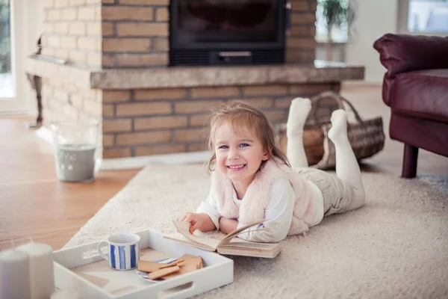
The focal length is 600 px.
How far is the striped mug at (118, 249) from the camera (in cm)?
149.1
